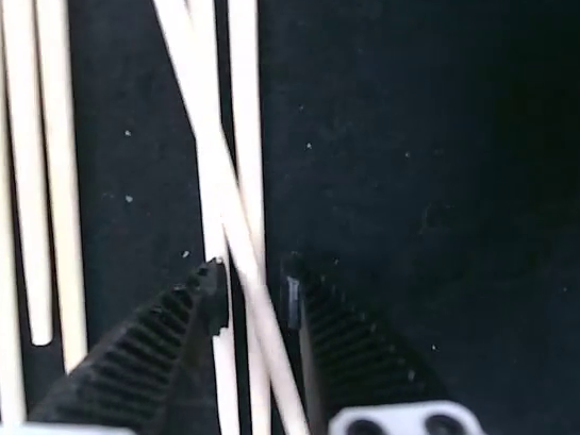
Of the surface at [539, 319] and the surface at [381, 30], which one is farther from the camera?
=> the surface at [539, 319]
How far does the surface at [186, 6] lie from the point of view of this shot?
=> 10.7 centimetres
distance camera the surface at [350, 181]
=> 12.6 centimetres
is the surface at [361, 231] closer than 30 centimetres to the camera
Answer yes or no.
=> yes
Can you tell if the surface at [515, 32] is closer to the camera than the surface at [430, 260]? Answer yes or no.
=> yes
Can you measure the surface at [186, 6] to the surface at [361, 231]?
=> 7.1 centimetres
